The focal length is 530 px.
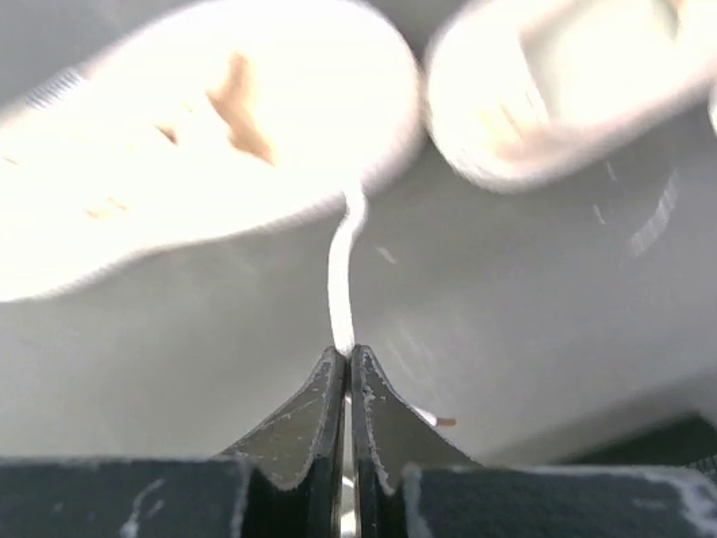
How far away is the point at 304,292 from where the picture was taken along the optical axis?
284mm

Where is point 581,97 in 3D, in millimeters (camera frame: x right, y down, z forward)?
(80, -61, 190)

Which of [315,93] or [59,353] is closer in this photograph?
[315,93]

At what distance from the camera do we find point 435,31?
0.26m

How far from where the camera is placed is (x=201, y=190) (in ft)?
0.73

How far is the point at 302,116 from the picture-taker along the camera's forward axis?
226 millimetres

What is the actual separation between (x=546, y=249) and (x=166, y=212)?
181mm

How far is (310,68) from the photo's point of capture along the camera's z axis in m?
0.21

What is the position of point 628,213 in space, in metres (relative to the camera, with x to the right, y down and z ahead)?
(0.132, -0.027, 0.259)

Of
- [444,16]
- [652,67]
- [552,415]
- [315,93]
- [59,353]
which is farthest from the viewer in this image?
[59,353]

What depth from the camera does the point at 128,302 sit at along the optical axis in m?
0.30

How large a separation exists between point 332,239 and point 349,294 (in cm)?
3.0

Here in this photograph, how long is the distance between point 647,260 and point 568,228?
1.66 inches

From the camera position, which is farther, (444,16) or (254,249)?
(254,249)

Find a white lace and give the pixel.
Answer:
[344,264]

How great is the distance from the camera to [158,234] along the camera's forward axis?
0.23 m

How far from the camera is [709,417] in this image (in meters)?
0.27

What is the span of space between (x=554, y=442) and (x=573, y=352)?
0.169 feet
